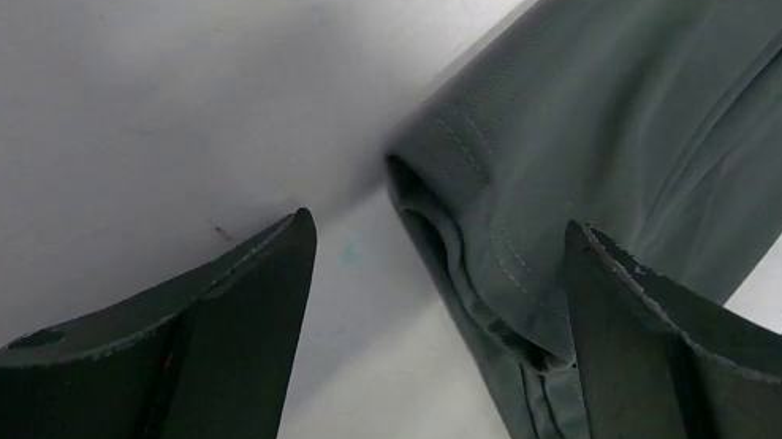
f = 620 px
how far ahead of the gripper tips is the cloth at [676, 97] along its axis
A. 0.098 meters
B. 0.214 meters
A
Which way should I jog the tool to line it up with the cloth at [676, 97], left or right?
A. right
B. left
A
